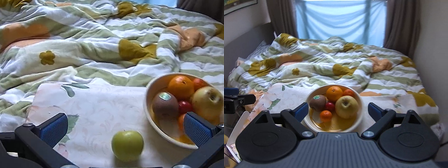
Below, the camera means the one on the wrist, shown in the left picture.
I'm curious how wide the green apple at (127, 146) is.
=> Approx. 5.2 cm.
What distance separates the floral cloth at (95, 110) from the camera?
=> Approx. 37.6 cm.
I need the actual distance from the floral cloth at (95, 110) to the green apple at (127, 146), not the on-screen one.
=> Approx. 12.0 cm.
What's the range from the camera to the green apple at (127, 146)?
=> Approx. 28.2 cm.
